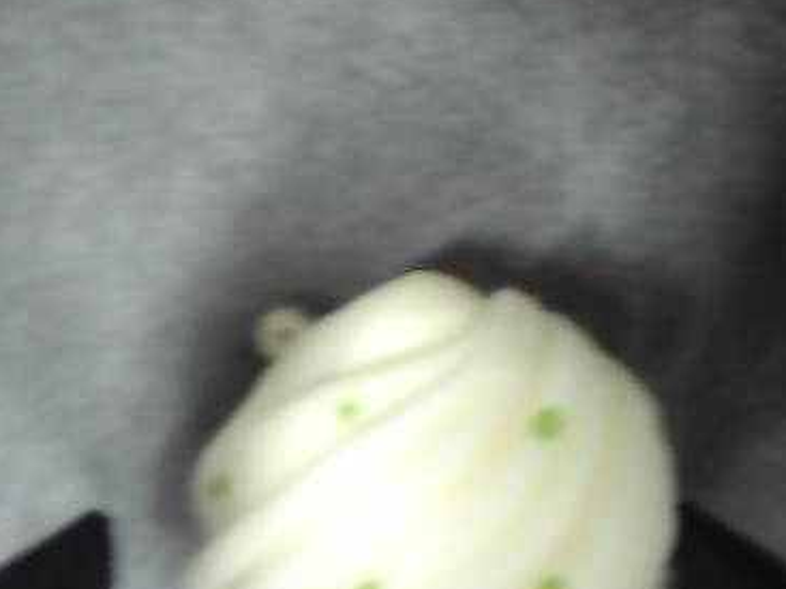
1. Tell me the end-effector-frame translation to the pleated bun. Roughly is fine.
The fingertips need to go 0 centimetres to the right, 2 centimetres up and 2 centimetres back.
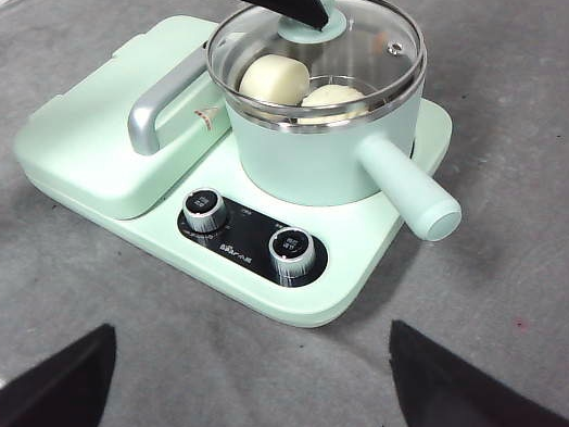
2. Tell me the end-effector-frame translation to the lid at (x=364, y=28). Roughly is fine.
The fingertips need to go 9 centimetres to the right, 7 centimetres up and 31 centimetres forward.
